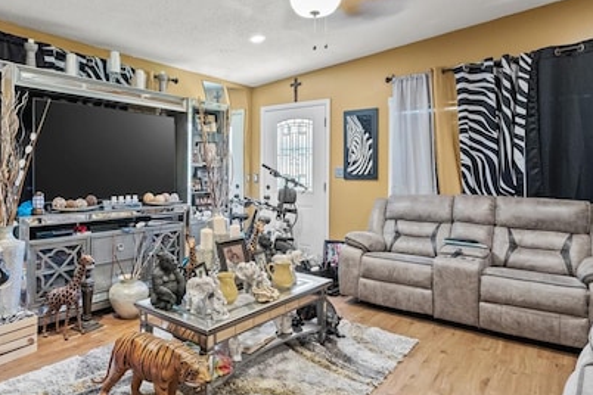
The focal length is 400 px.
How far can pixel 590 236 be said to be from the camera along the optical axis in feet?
11.9

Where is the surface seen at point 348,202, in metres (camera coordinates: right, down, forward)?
(0.58, 0.05, 5.00)

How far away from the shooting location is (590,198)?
12.5 ft

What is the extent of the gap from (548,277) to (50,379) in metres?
3.47

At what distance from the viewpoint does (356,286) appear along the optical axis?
3881 millimetres

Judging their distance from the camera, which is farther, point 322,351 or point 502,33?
point 502,33

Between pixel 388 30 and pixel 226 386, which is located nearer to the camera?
pixel 226 386

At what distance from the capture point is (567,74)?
3.79 meters

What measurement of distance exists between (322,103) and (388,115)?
85 cm

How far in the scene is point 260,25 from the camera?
11.5 ft

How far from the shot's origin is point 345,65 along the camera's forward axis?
16.2 ft

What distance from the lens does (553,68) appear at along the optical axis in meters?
3.83

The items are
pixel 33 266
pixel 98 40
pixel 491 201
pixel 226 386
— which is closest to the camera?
pixel 226 386

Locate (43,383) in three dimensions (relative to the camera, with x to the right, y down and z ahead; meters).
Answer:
(-1.40, 1.03, 2.11)

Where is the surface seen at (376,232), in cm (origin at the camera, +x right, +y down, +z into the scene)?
(77, 33, 429)

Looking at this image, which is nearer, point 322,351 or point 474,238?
point 322,351

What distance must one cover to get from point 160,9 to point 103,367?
257cm

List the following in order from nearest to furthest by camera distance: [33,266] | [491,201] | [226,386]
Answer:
[226,386] → [33,266] → [491,201]

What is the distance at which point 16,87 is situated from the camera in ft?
9.17

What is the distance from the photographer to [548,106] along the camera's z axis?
153 inches

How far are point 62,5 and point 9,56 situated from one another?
636mm

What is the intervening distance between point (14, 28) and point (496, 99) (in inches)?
170

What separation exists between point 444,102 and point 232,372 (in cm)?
339
